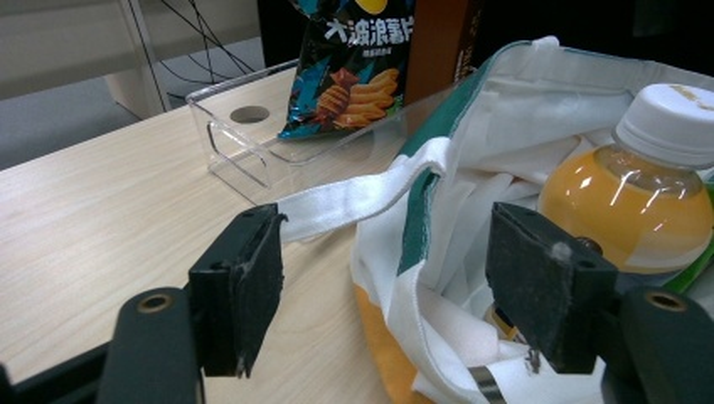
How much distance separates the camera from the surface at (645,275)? 13.8 cm
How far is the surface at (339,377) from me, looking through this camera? 21.5 cm
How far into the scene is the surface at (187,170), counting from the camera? 36.8 cm
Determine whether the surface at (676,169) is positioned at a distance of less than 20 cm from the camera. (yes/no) Yes
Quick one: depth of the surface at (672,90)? 12.8 cm
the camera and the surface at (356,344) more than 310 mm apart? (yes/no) No
